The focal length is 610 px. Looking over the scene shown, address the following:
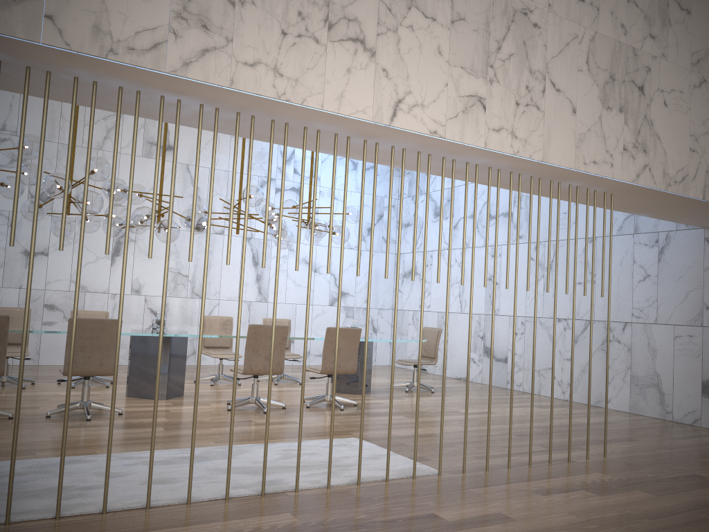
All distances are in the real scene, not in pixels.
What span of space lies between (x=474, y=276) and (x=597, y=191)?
561cm

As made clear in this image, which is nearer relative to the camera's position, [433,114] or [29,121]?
[433,114]

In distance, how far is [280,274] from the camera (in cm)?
1242

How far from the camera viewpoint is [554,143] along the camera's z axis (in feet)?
16.5

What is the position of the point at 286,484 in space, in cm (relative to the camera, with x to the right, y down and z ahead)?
(-46, 148, 416)

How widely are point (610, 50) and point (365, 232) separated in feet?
27.5

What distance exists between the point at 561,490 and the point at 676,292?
15.4 feet

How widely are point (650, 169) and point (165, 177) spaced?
27.7 feet

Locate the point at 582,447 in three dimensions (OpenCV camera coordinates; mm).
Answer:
(2246, 1783, 6045)

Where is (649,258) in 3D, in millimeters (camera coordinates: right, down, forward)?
(4055, -100, 8452)

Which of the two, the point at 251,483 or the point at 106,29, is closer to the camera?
the point at 106,29

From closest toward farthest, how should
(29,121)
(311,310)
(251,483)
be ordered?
(251,483)
(29,121)
(311,310)

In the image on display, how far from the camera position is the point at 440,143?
4577mm

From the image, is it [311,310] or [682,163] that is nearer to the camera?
[682,163]

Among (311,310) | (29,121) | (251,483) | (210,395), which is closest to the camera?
(251,483)

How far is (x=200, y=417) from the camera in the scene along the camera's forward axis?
21.2ft

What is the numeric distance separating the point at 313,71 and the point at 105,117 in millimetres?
8163

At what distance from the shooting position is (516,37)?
191 inches

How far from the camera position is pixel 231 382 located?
935 centimetres

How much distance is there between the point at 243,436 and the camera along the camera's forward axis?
18.7ft

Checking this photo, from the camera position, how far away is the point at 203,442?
5.33 meters

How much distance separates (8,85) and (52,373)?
21.7 feet

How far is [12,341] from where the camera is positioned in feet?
26.5
